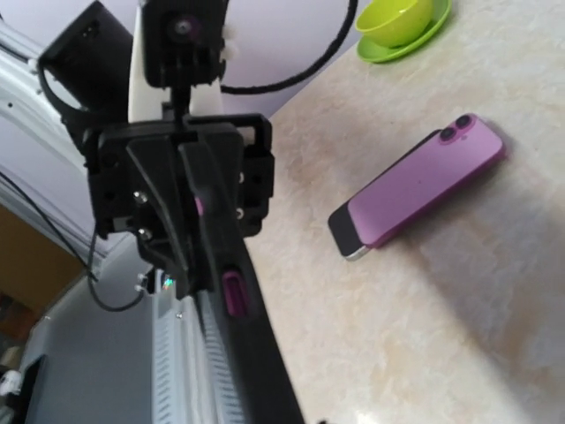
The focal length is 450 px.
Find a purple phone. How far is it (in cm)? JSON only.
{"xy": [465, 147], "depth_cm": 36.3}
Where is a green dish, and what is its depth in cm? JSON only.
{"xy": [373, 53], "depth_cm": 60.0}
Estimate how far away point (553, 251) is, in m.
0.276
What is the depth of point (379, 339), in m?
0.330
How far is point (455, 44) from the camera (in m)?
0.505
